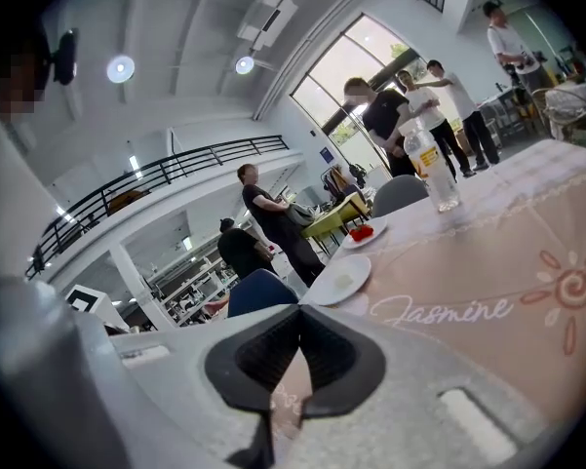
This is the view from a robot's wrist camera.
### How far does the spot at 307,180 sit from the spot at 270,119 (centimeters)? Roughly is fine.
251 cm

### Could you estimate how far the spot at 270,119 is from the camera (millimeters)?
4207 mm

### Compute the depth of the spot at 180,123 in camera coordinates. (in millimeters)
2729 mm

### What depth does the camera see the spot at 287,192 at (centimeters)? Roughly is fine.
522 cm

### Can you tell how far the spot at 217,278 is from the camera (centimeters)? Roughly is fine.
237 cm

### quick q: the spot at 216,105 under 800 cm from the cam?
yes

